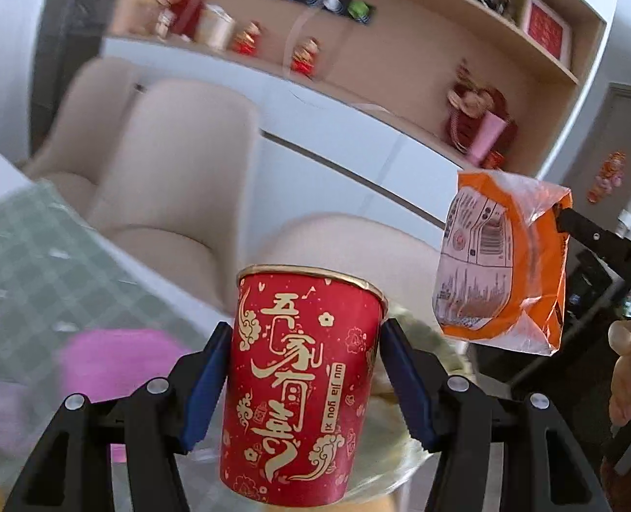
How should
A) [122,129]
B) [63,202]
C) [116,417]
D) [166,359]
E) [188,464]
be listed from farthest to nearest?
[122,129], [63,202], [188,464], [166,359], [116,417]

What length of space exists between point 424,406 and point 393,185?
0.844 metres

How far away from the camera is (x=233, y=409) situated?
9.2cm

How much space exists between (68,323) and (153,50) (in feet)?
3.342

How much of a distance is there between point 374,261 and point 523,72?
1.048 meters

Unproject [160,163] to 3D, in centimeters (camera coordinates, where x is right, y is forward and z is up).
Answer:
(-42.4, 71.5, 25.5)

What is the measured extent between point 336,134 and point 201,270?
1.787 feet

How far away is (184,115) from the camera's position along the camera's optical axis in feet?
2.219

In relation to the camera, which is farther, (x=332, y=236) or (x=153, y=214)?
(x=153, y=214)

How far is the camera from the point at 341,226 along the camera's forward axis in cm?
36.6

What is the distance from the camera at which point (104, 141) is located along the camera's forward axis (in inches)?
28.28

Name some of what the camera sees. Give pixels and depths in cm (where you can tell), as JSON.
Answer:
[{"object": "pale liner", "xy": [401, 436], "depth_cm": 21.5}, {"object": "bag", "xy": [503, 261]}, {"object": "green checked cloth", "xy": [31, 256]}, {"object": "red paper cup", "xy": [301, 383], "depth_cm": 8.8}]

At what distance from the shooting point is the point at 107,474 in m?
0.049

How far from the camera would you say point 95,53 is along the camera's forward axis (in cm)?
80.4

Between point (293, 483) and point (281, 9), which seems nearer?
point (293, 483)

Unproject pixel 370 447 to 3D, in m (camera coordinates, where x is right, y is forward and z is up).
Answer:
(0.049, 0.218, -0.165)

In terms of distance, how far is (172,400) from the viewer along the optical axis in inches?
2.69

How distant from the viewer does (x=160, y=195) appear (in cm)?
76.9
